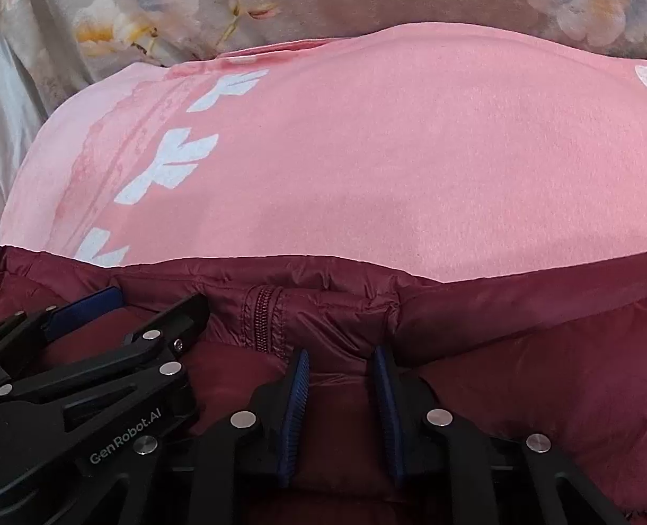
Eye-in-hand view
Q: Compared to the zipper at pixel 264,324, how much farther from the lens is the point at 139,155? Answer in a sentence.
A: Depth difference is 0.200 m.
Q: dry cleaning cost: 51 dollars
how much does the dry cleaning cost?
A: 51 dollars
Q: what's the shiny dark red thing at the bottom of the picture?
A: a puffy garment, looks like a jacket
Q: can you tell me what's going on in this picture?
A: black gripper jaws with blue pads are held over a maroon puffy garment, with pink fabric with white shapes behind it and a floral cloth at the back.
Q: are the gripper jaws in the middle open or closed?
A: open
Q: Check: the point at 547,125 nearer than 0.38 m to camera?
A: yes
